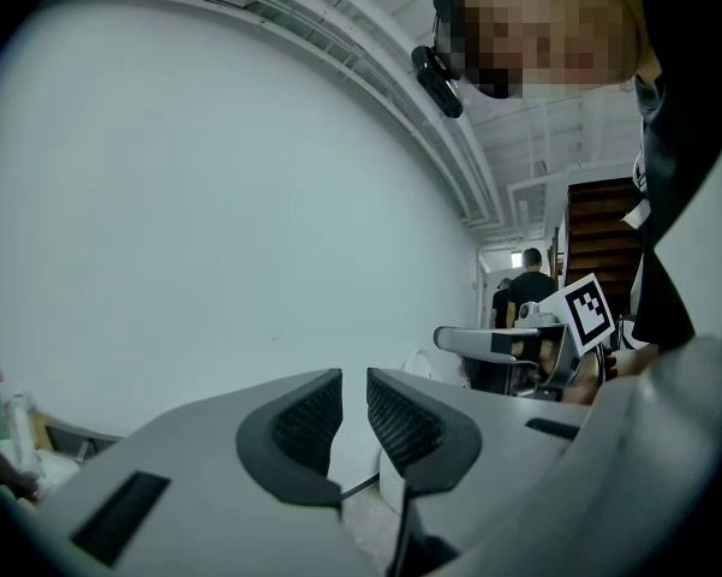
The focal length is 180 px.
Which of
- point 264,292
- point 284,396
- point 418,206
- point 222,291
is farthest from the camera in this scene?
point 418,206

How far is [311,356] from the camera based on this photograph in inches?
27.29

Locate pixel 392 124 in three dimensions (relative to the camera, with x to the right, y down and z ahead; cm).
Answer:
(27.0, -135.8, 118.1)

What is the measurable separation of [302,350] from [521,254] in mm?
3926

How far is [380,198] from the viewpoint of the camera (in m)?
1.012

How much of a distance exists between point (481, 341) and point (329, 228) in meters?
0.734

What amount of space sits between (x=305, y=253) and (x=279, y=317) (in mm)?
269

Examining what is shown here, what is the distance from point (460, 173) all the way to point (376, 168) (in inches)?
46.25

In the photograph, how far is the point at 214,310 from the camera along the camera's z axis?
0.467m

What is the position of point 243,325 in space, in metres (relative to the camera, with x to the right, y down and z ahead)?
(-0.384, 0.123, 0.526)

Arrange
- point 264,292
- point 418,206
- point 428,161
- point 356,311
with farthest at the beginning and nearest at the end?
point 428,161
point 418,206
point 356,311
point 264,292

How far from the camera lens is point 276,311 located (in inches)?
23.85

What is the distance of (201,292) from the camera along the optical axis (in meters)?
0.441

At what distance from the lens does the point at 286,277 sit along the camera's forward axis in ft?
2.081

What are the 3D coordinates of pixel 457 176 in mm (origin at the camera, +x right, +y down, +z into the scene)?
(1019, -1173, 1600)

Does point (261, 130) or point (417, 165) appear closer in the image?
point (261, 130)

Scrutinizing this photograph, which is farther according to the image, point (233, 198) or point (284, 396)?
point (233, 198)

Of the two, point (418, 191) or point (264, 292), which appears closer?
point (264, 292)

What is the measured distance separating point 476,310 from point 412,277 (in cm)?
196.3

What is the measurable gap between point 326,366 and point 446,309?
4.328 ft

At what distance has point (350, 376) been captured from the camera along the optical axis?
824 mm

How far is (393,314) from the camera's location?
1060mm

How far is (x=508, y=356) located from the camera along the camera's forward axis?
0.138 m
